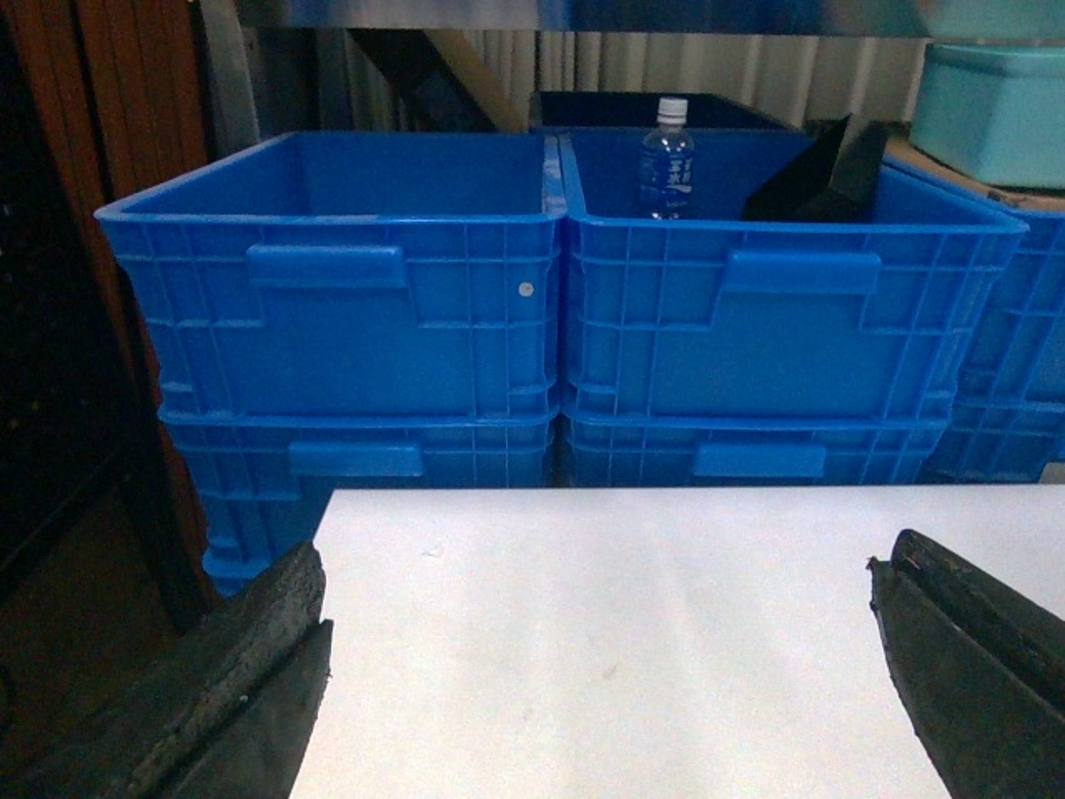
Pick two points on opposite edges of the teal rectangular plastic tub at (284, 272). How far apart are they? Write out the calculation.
True size ≈ 29.4 cm
Endpoints: (124, 270), (555, 276)
Size in pixels = sqrt((555 - 124)^2 + (276 - 270)^2) = 431 px
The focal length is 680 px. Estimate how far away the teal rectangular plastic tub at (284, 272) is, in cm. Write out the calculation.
Distance = focal length * true size / size in pixels = 680 * 29.4 / 431 = 46.4 cm
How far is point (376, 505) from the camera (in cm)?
50.9
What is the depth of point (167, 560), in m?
1.085
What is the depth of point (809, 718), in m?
0.357
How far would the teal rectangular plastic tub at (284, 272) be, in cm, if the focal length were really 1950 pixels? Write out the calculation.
Distance = focal length * true size / size in pixels = 1950 * 29.4 / 431 = 133.0 cm
